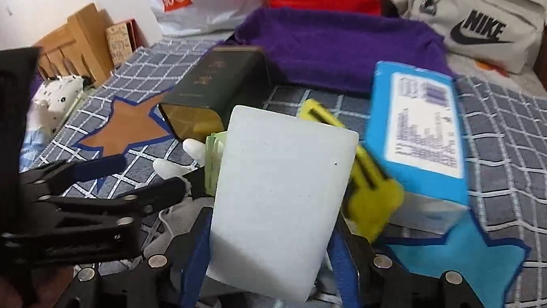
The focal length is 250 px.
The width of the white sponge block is 5.2 centimeters.
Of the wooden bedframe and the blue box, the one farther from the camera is the wooden bedframe.
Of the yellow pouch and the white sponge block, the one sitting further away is the yellow pouch.
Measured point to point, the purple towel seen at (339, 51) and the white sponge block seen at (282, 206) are 33.4 centimeters apart.
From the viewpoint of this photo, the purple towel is 36.3 centimeters away.
